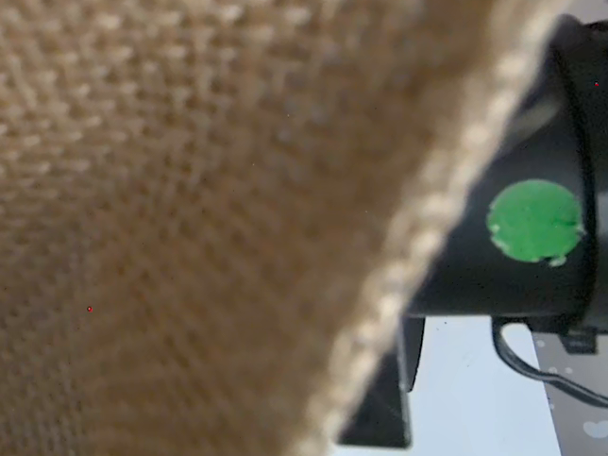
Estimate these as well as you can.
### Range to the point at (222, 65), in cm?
5.3cm

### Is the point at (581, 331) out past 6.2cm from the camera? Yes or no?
yes

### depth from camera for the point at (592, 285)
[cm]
14.0cm

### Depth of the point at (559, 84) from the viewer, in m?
0.141m

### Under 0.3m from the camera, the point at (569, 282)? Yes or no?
yes

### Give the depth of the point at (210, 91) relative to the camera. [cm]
5.4cm

